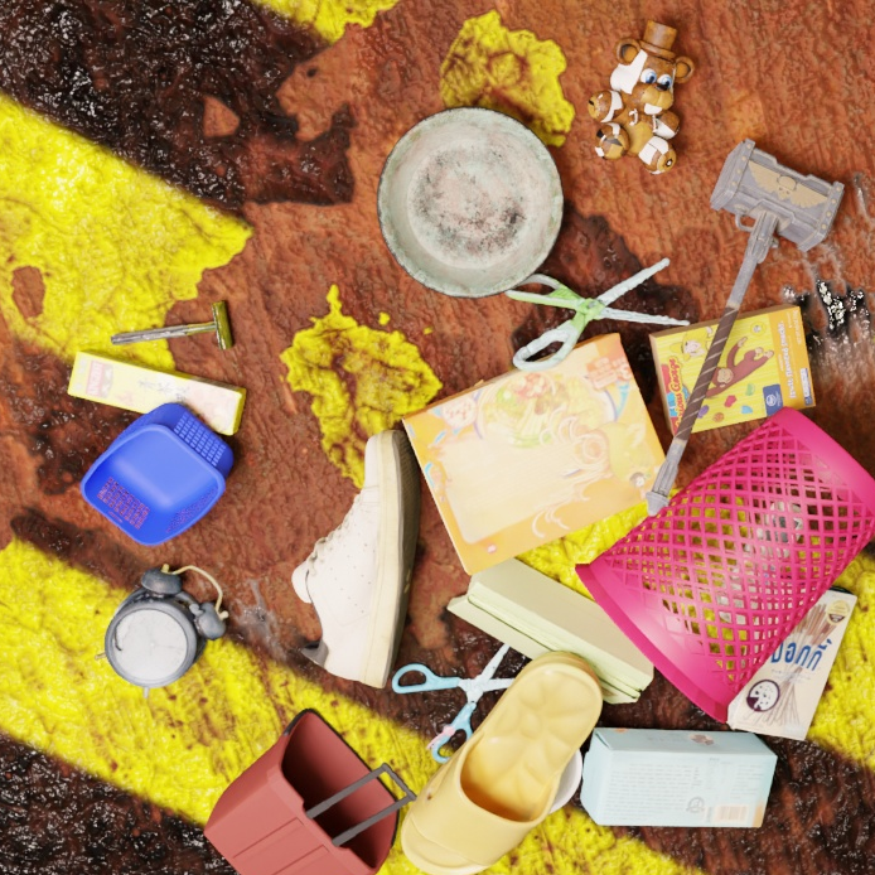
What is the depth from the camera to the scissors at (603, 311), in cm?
97.6
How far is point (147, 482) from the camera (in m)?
0.98
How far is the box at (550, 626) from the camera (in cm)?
105.3
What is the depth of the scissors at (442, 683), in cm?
109.7
